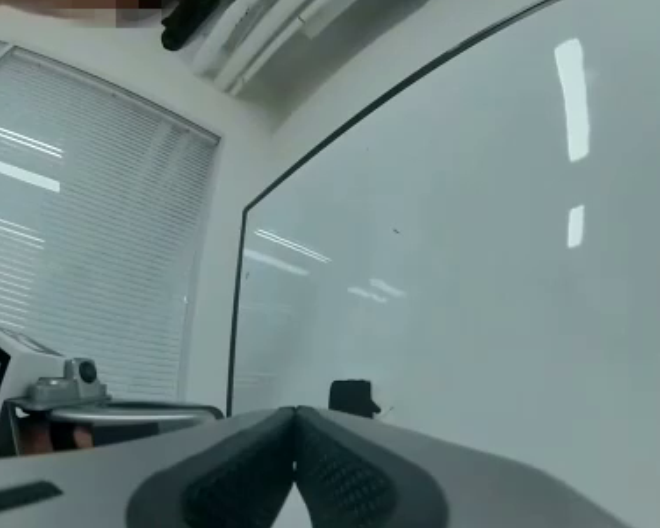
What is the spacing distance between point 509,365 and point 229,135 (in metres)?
1.435

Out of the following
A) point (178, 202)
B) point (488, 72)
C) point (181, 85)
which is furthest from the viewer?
point (181, 85)

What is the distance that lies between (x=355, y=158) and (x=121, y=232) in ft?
2.649

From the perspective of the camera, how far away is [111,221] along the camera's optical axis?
28.44 inches

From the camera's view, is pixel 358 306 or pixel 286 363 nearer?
pixel 358 306

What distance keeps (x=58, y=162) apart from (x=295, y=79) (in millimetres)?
1454

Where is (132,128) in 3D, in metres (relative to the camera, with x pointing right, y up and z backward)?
(-0.791, 0.573, -0.849)

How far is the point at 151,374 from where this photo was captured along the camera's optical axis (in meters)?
0.691

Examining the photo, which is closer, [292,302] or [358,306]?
[358,306]

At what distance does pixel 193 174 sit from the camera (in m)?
1.022

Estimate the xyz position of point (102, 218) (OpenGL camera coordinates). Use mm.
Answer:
(-760, 165, -701)

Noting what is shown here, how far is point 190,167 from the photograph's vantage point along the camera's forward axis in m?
1.017

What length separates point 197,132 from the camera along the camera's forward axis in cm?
109.0

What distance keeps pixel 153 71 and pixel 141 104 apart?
284mm

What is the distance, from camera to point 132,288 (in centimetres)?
72.4

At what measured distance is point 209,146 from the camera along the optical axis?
112.3cm

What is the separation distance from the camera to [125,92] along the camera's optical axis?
0.843 metres
